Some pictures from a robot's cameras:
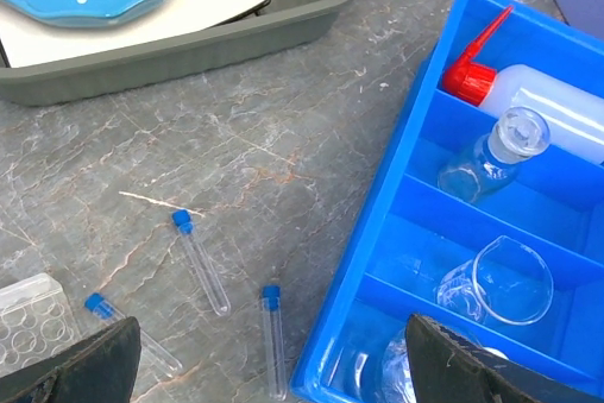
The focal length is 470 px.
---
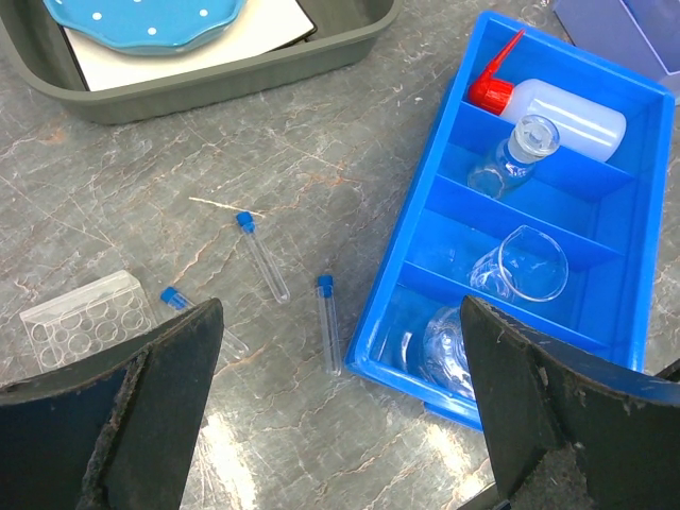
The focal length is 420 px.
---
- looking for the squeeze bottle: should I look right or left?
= right
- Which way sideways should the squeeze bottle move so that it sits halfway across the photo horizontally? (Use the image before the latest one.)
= left
